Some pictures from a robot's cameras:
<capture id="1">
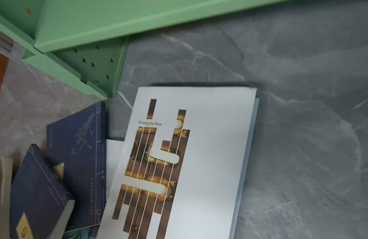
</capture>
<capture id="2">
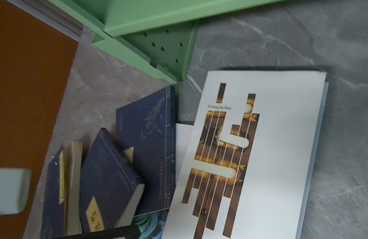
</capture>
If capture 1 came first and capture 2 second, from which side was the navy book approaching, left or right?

Left

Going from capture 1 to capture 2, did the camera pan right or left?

Left

